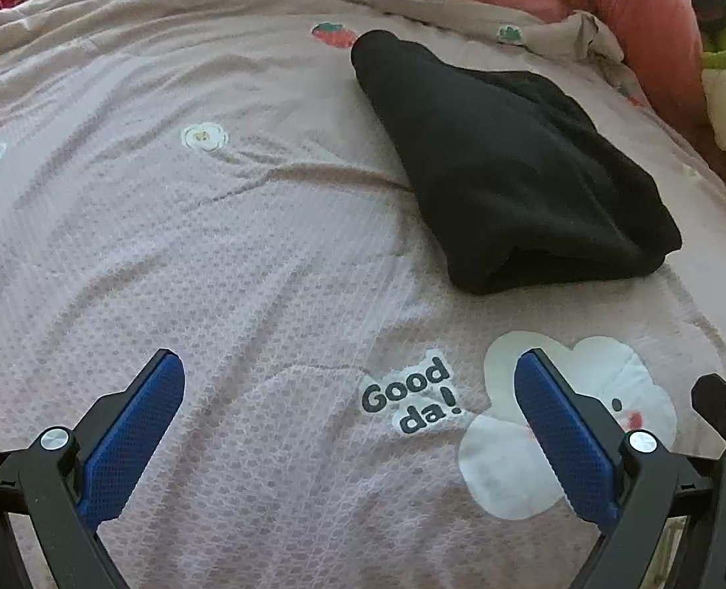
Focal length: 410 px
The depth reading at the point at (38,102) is 236 millimeters.
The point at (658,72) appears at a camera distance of 455 millimeters.
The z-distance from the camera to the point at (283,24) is 385 millimeters.
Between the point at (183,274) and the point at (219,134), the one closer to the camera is the point at (183,274).
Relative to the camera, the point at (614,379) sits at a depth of 194 millimeters.
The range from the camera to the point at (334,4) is 433 millimeters.
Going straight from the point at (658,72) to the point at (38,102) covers 815 millimeters.
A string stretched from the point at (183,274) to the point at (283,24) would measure 359 millimeters.
